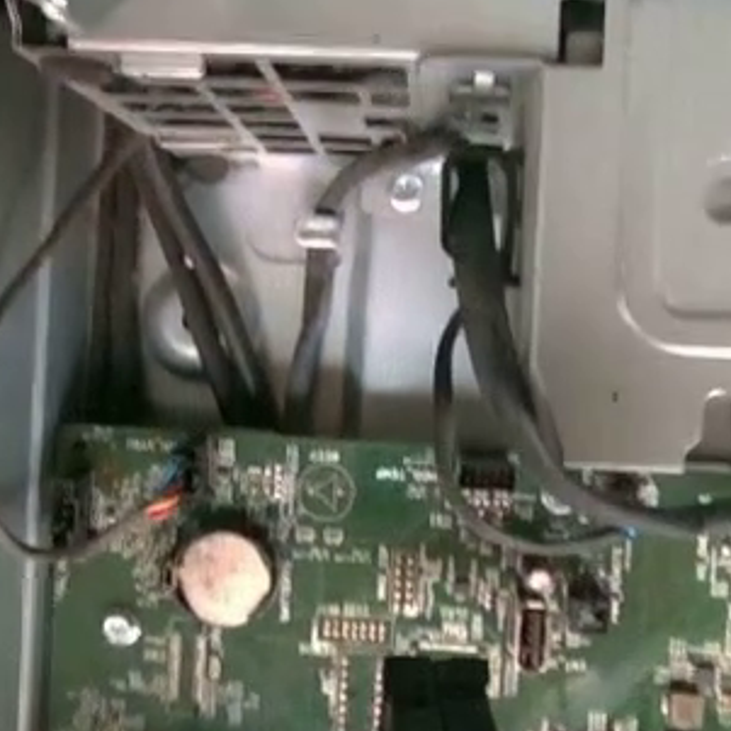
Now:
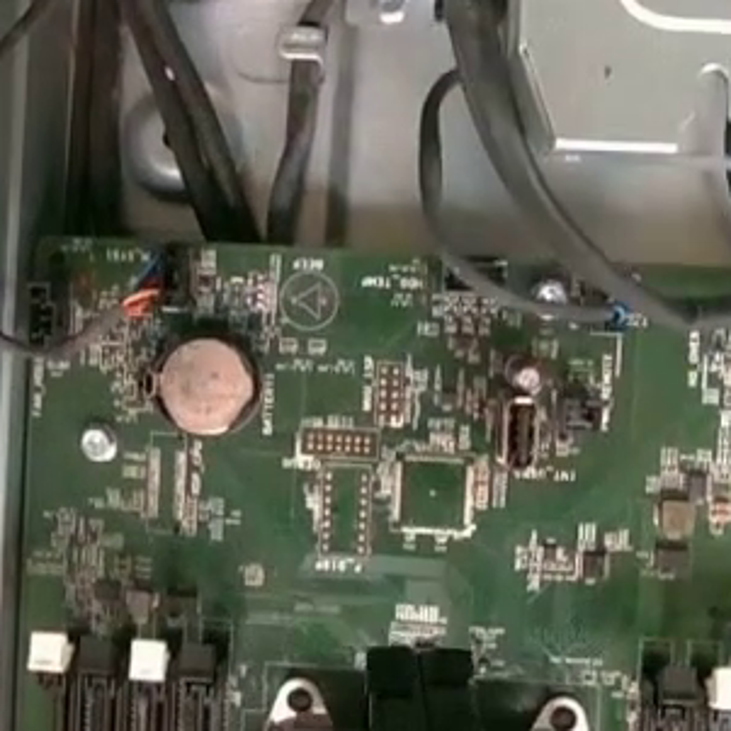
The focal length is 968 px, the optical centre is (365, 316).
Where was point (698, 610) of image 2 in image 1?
out of view
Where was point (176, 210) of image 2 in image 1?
[195, 387]
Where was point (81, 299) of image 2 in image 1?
[102, 488]
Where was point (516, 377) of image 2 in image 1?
[528, 577]
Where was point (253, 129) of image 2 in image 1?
[271, 309]
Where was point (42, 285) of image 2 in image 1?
[65, 483]
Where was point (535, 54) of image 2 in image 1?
[544, 376]
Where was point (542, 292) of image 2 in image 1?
hidden
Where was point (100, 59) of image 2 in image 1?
[120, 242]
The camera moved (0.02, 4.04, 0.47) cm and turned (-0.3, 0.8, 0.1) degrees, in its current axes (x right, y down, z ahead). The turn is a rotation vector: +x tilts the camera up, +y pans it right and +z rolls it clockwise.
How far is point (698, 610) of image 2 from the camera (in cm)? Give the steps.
In image 1: out of view, so can't triangulate
Depth by eye ~ 20.2 cm
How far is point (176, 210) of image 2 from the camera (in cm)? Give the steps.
In image 1: (195, 387)
Lens distortion: small
Corrected for the turn = (195, 387) rotated by (0.3, -0.8, -0.1) degrees = (181, 382)
Parallax in y = 382 - 210 = 172 px
Pixels from centre = 382 - 316 = 66 px
Depth = (focal length * move down - pixels from centre * move ahead) / parallax = (968 * 4.04 - 66 * 0.47) / 172 = (3910.72 - 31.02) / 172 = 3879.7 / 172 = 22.6 cm
